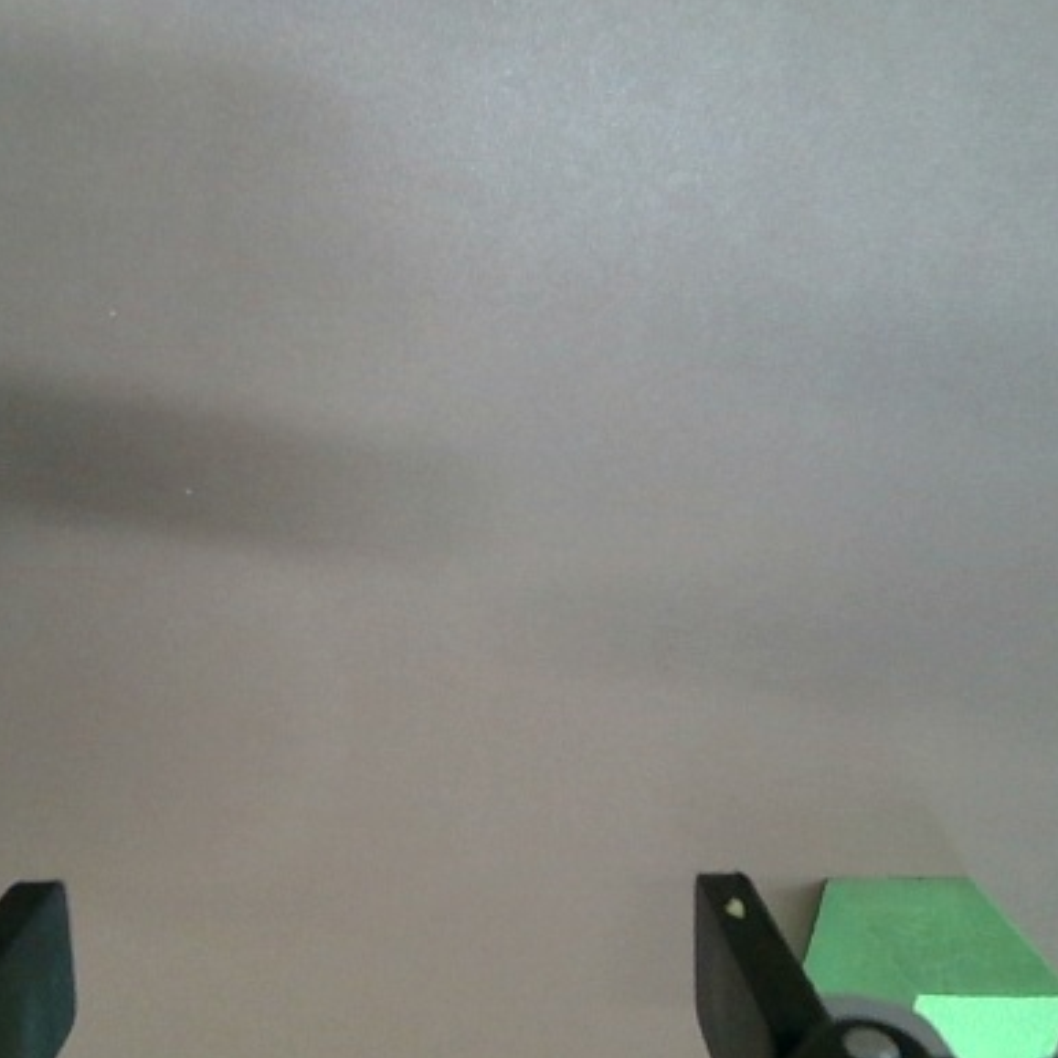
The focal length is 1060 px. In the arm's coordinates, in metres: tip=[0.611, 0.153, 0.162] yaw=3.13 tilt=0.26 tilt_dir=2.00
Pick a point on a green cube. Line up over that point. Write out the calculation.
Green cube: at (922, 944)
Spot straight below the gripper: (351, 517)
Error right in the image: about 0.190 m
Error up in the image: about -0.160 m
Image right, in the arm's axes = (cos(yaw), sin(yaw)) = (cos(3.13), sin(3.13)) = (-1.000, 0.012)
Image up, in the arm's axes = (-sin(yaw), cos(yaw)) = (-0.012, -1.000)
Move = error right * image right + error up * image up = 0.190 * (-1.000, 0.012) + (-0.160) * (-0.012, -1.000) = (-0.188, 0.162) m
Target = tip + move = (0.611, 0.153) + (-0.188, 0.162) = (0.423, 0.315) m
Distance to move = sqrt((-0.188)^2 + 0.162^2) = 0.248 m
Lined up already (within 0.02 m)? 0.248 >= 0.02, so no
